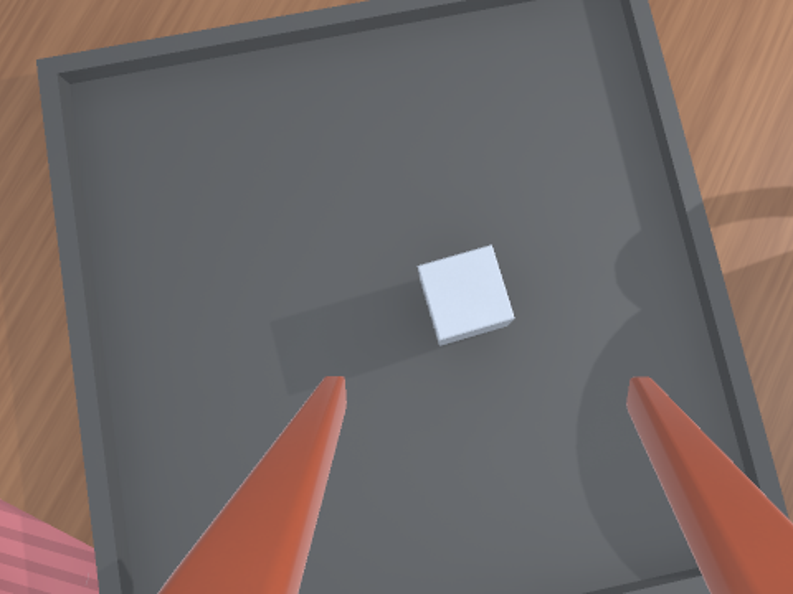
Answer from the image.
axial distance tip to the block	53 mm
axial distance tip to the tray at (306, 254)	84 mm
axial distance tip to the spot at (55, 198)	86 mm
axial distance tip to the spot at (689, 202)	89 mm
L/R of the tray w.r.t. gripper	left
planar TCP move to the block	left 4 mm and up 2 mm
